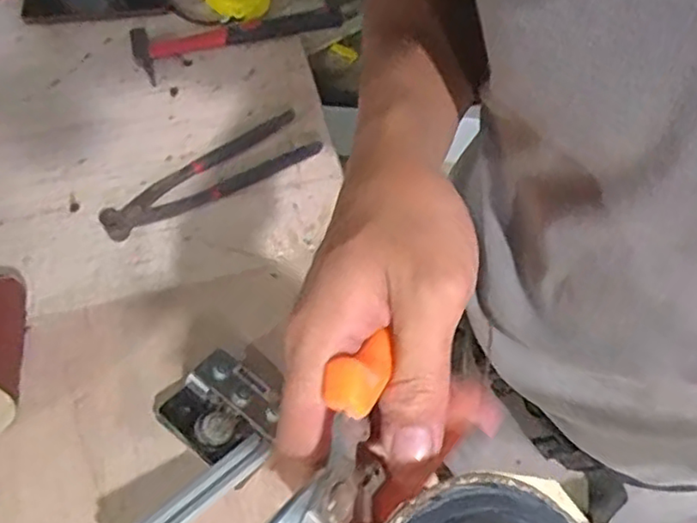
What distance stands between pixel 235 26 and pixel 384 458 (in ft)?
2.04

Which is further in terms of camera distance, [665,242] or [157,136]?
[157,136]

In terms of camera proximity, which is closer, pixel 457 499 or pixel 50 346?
pixel 457 499

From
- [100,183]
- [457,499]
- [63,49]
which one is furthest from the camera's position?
[63,49]

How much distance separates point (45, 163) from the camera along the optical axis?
26.35 inches

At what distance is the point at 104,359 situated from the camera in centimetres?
57.7

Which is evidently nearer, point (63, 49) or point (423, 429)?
point (423, 429)

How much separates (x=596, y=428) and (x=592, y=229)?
0.12 m

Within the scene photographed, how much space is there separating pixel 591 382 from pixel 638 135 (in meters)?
0.15

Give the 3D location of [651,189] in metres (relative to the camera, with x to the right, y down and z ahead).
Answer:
(0.116, -0.028, 0.241)

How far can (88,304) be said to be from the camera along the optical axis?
0.61 meters

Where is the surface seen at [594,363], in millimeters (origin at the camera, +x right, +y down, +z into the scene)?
(124, 51, 320)

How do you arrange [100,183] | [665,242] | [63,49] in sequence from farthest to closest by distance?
[63,49] → [100,183] → [665,242]

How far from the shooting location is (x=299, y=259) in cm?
62.0

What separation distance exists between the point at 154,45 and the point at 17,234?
254 mm

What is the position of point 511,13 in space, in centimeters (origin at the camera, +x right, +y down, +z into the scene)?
(6.4, -9.8, 24.7)

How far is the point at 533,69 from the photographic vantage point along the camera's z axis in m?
0.25

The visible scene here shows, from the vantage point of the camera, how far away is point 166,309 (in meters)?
0.59

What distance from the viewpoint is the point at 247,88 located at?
2.352ft

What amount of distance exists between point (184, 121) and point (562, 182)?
0.51 metres

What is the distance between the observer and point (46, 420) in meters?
0.55

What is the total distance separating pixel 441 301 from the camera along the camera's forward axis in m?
0.22

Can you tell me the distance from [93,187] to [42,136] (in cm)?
8.8
